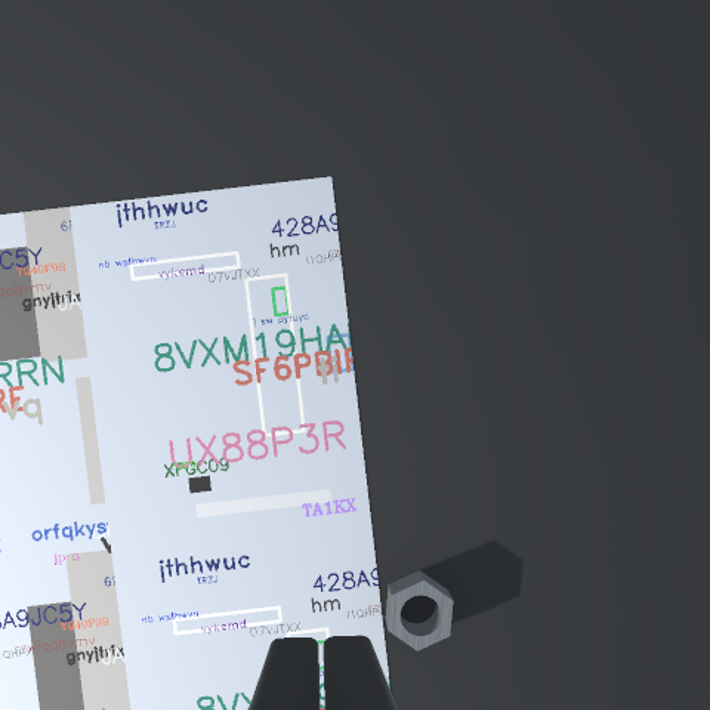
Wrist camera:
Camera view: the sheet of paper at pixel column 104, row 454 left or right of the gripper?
left
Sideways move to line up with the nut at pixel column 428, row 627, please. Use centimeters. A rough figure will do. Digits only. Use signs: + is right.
3
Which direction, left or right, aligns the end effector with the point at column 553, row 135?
right
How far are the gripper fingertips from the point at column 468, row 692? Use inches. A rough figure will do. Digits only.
6
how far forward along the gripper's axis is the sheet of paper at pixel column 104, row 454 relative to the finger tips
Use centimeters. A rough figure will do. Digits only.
13
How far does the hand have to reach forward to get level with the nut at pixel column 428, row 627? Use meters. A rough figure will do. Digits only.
0.12
